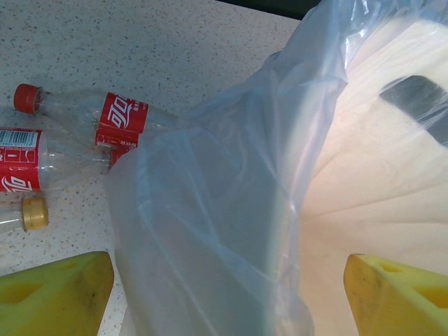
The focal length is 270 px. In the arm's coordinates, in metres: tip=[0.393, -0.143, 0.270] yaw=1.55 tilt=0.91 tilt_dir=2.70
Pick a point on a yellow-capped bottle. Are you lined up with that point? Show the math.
Yellow-capped bottle: pixel (28, 214)
Where the gripper would land if lowered straight down: (124, 262)
Gap right in the image ≈ -0.096 m
Gap up in the image ≈ 0.041 m
Image right, in the arm's axes = (cos(yaw), sin(yaw)) = (cos(1.55), sin(1.55)) = (0.021, 1.000)
Image up, in the arm's axes = (-sin(yaw), cos(yaw)) = (-1.000, 0.021)
Move = gap right · image right + gap up · image up = -0.096 · (0.021, 1.000) + 0.041 · (-1.000, 0.021) = (-0.043, -0.095) m
New position = tip + move = (0.393, -0.143) + (-0.043, -0.095) = (0.350, -0.238) m
Length of the move = √((-0.043)² + (-0.095)²) = 0.104 m
Lined up (within 0.02 m)? 0.104 ≥ 0.02, so no
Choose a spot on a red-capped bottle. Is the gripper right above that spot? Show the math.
Red-capped bottle: pixel (105, 114)
Where the gripper would land if lowered straight down: (124, 262)
Gap right in the image ≈ -0.046 m
Gap up in the image ≈ 0.146 m
Image right, in the arm's axes = (cos(yaw), sin(yaw)) = (cos(1.55), sin(1.55)) = (0.021, 1.000)
Image up, in the arm's axes = (-sin(yaw), cos(yaw)) = (-1.000, 0.021)
Move = gap right · image right + gap up · image up = -0.046 · (0.021, 1.000) + 0.146 · (-1.000, 0.021) = (-0.147, -0.043) m
New position = tip + move = (0.393, -0.143) + (-0.147, -0.043) = (0.246, -0.186) m
Length of the move = √((-0.147)² + (-0.043)²) = 0.153 m
Lined up (within 0.02 m)? 0.153 ≥ 0.02, so no
